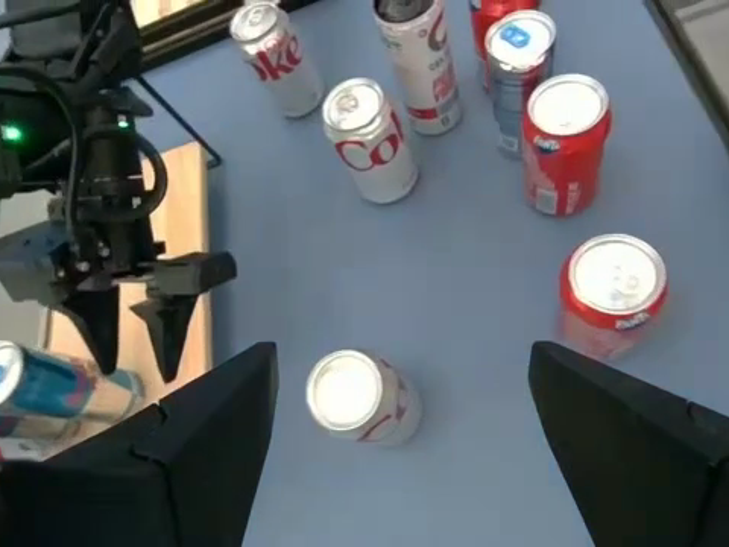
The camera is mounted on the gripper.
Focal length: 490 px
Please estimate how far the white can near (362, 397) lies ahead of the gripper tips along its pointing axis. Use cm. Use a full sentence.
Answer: In the gripper's forward direction, the gap from the tips to the white can near (362, 397) measures 17.6 centimetres.
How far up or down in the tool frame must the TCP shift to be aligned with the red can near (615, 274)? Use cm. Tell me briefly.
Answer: It's 4.5 centimetres down.
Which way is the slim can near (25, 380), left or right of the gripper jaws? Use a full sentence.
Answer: Relative to the end effector, the slim can near (25, 380) falls on the left.
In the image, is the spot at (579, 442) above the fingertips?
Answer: No.
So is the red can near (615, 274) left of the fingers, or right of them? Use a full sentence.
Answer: For alignment with the red can near (615, 274), the direction of travel is right.
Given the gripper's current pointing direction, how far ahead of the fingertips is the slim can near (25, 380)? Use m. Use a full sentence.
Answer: The forward distance from the fingertips along the gripper's pointing direction to the slim can near (25, 380) is 0.211 metres.
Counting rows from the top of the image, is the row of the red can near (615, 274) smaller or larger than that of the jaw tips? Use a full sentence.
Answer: The row number is smaller for the red can near (615, 274).
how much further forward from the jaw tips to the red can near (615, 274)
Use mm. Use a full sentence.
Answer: The fingertips would draw even with the red can near (615, 274) after a forward move of 188 millimetres.
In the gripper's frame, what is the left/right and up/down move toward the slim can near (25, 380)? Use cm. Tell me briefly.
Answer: Shift 25.4 centimetres left and 13.6 centimetres down.
